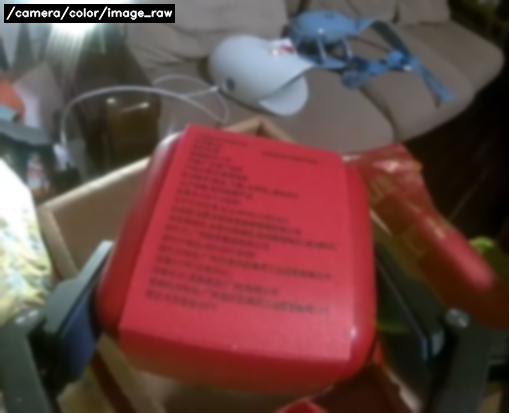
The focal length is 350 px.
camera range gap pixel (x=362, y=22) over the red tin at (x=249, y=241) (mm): 791
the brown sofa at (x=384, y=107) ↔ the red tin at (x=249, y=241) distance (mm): 866
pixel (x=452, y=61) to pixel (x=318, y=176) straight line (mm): 1437
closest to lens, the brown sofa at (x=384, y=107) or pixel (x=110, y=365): pixel (x=110, y=365)
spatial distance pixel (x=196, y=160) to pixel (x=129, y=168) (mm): 209
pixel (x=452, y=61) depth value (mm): 1163
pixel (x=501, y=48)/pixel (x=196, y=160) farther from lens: pixel (x=501, y=48)
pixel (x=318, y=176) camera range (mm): 108
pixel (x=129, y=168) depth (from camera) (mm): 290
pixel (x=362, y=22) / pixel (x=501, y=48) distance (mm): 1259
